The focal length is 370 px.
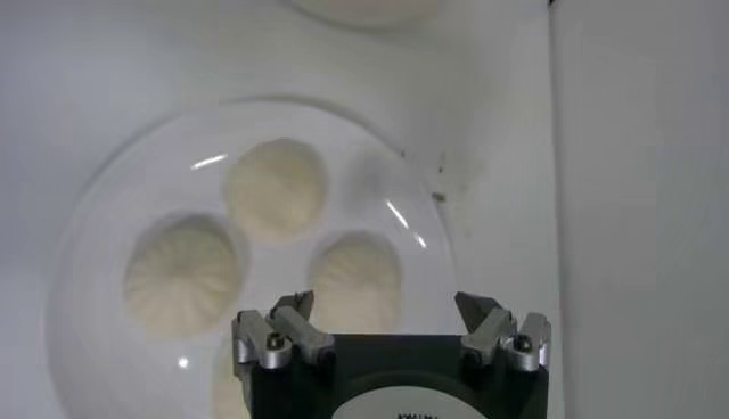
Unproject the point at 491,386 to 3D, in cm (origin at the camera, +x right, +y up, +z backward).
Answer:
(4.5, -6.5, -13.7)

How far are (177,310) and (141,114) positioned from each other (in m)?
0.162

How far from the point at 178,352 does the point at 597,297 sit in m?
0.394

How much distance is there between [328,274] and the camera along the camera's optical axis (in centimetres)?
32.1

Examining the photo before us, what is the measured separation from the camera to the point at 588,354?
37.9 cm

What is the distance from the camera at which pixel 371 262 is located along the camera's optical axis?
0.332m

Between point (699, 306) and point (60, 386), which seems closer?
point (60, 386)

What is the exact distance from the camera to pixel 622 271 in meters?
0.362

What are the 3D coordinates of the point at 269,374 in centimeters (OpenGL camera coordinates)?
(-3.7, -6.1, -13.9)

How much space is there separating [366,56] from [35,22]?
271mm

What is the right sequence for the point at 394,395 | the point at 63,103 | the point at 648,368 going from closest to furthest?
the point at 394,395 < the point at 63,103 < the point at 648,368

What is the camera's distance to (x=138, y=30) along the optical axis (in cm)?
31.4

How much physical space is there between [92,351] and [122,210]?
0.101 metres

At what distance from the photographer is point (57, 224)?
0.277 metres

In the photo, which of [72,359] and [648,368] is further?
[648,368]

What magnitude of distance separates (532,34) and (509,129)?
0.124 m

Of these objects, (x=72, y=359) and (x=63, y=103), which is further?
(x=63, y=103)

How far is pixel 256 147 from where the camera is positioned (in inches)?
12.39

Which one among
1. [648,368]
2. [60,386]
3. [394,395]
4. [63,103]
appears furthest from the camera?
[648,368]

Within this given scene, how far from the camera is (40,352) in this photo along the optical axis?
263 mm

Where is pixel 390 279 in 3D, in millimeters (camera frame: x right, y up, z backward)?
(19, -61, -334)

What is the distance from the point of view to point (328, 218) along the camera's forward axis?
327 mm

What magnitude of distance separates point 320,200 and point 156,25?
8.12 inches
